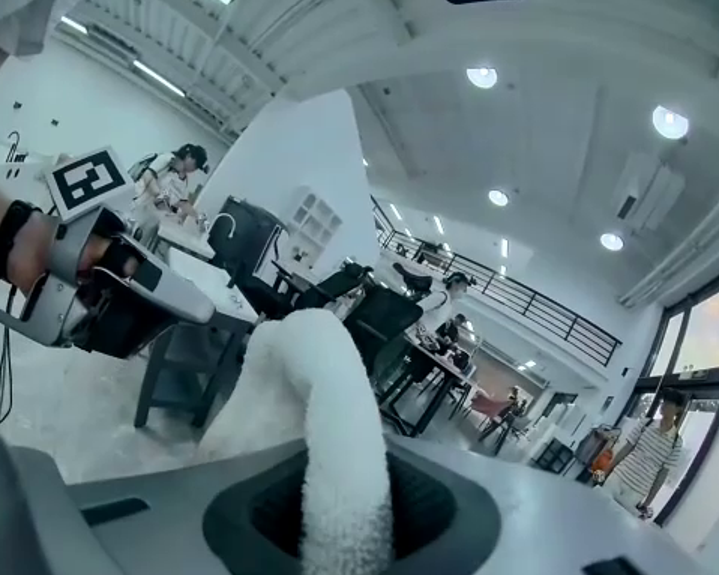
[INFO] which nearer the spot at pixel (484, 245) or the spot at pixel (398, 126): The spot at pixel (398, 126).
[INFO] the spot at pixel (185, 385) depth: 1.1 m.
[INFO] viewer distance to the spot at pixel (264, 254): 2.5 m.
